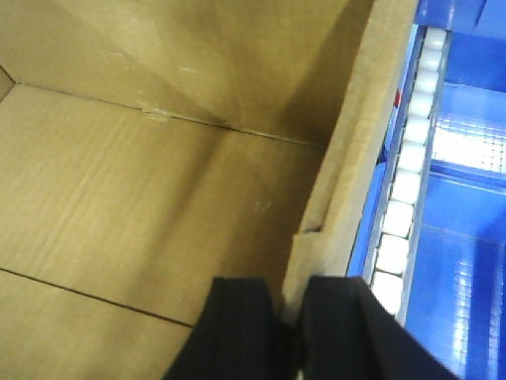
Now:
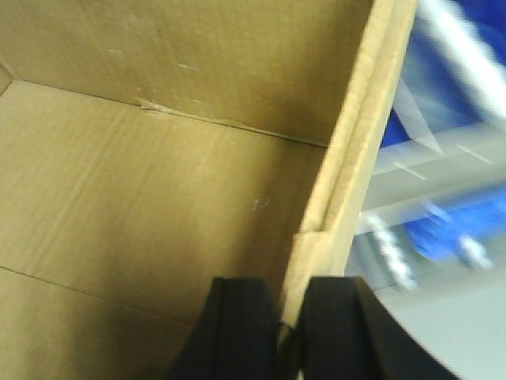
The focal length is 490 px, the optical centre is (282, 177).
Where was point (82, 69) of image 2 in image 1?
[84, 73]
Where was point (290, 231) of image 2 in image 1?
[289, 232]
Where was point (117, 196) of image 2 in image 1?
[118, 199]
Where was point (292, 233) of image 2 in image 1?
[291, 234]
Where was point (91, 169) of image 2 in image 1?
[93, 172]
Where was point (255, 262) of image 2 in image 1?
[256, 264]
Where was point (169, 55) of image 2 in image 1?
[169, 58]
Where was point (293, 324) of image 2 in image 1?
moved
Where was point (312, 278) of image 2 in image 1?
moved
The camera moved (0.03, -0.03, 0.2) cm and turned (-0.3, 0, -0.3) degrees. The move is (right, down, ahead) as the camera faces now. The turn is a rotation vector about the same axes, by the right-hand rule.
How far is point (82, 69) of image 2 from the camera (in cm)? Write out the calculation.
Match in image 1: (84, 73)
Lens distortion: small
Corrected for the turn = (84, 73) rotated by (0.3, 0, 0.3) degrees = (84, 69)
Disparity in x = 84 - 82 = 2 px, too small to triangulate
Depth by eye: about 36.6 cm
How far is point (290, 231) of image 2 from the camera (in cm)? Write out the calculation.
Match in image 1: (289, 232)
Lens distortion: small
Corrected for the turn = (289, 232) rotated by (0.3, 0, 0.3) degrees = (289, 229)
Disparity in y = 229 - 231 = -2 px, too small to triangulate
Depth by eye: about 31.3 cm
